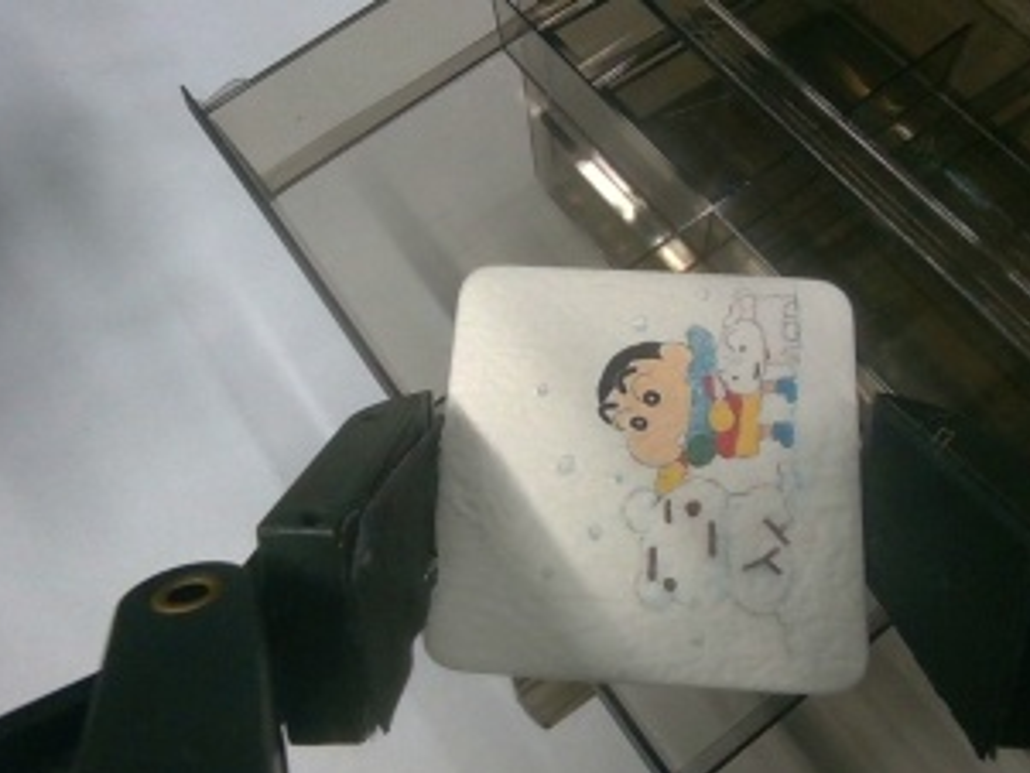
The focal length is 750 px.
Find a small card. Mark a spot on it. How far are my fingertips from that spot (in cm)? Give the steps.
Where the fingertips would meet: pixel (632, 453), depth ≈ 11.2 cm
Small card: pixel (651, 504), depth ≈ 8.5 cm
Forward = object depth - fingertip depth = 8.5 - 11.2 = -2.7 cm
Right of the fingertips ≈ 0.0 cm
Down from the fingertips ≈ 0.4 cm
Distance = √(forward² + right² + down²) = √((-2.7)² + 0.0² + 0.4²) = 2.7 cm
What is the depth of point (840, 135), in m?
0.121
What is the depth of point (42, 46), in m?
0.274
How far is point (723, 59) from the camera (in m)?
0.130
